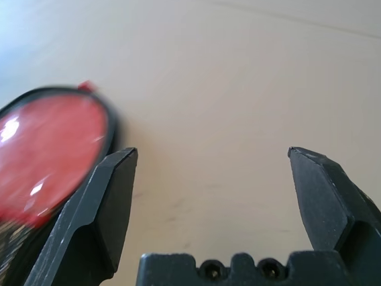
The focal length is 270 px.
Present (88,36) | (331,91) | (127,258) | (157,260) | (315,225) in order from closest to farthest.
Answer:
(157,260)
(315,225)
(127,258)
(331,91)
(88,36)

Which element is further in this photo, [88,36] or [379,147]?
[88,36]

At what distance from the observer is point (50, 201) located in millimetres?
240

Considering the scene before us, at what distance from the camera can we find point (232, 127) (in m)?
0.28

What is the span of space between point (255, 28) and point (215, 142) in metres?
0.23

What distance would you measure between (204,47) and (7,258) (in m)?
0.33

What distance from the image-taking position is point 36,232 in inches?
8.62

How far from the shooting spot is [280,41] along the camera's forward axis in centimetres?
36.8

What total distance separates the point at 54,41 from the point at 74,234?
0.45 metres

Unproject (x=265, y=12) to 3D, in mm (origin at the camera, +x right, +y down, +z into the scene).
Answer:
(121, -211, 424)

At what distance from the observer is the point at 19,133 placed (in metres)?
0.30

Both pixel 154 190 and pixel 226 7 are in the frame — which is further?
pixel 226 7

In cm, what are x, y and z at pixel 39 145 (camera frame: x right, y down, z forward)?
(-16.4, 0.3, 28.8)

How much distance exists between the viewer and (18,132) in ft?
1.00

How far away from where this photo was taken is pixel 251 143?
0.869 ft

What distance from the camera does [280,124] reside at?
276mm

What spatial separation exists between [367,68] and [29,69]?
46.0 cm
